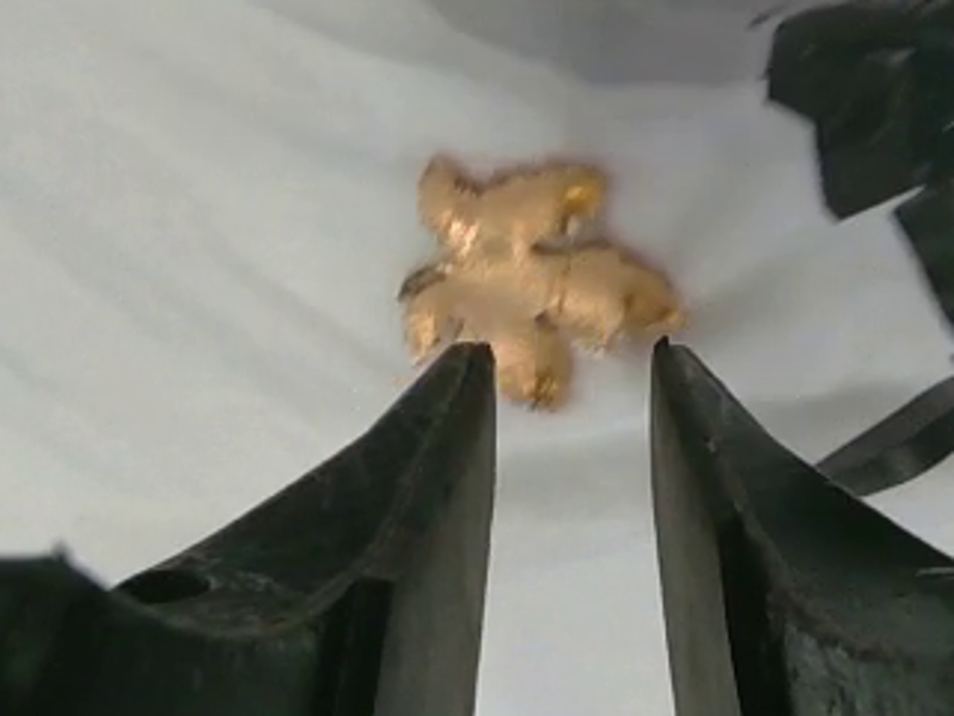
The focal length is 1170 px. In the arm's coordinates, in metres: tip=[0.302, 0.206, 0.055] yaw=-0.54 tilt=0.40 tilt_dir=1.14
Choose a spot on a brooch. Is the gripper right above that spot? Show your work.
Brooch: at (536, 277)
Spot straight below the gripper: (585, 229)
Gap right in the picture ≈ -0.007 m
Gap up in the picture ≈ -0.009 m
Picture right, in the arm's axes = (cos(yaw), sin(yaw)) = (cos(-0.54), sin(-0.54)) = (0.858, -0.514)
Picture up, in the arm's axes = (-sin(yaw), cos(yaw)) = (0.514, 0.858)
Move = gap right × picture right + gap up × picture up = -0.007 × (0.858, -0.514) + (-0.009) × (0.514, 0.858) = (-0.011, -0.004) m
New position = tip + move = (0.302, 0.206) + (-0.011, -0.004) = (0.291, 0.202) m
Length of the move = √((-0.011)² + (-0.004)²) = 0.012 m
Lined up (within 0.02 m)? 0.012 < 0.02, so yes
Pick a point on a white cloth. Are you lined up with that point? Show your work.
White cloth: at (54, 153)
Spot straight below the gripper: (585, 229)
Gap right in the picture ≈ -0.084 m
Gap up in the picture ≈ 0.010 m
Picture right, in the arm's axes = (cos(yaw), sin(yaw)) = (cos(-0.54), sin(-0.54)) = (0.858, -0.514)
Picture up, in the arm's axes = (-sin(yaw), cos(yaw)) = (0.514, 0.858)
Move = gap right × picture right + gap up × picture up = -0.084 × (0.858, -0.514) + 0.010 × (0.514, 0.858) = (-0.067, 0.052) m
New position = tip + move = (0.302, 0.206) + (-0.067, 0.052) = (0.235, 0.258) m
Length of the move = √((-0.067)² + 0.052²) = 0.085 m
Lined up (within 0.02 m)? 0.085 ≥ 0.02, so no
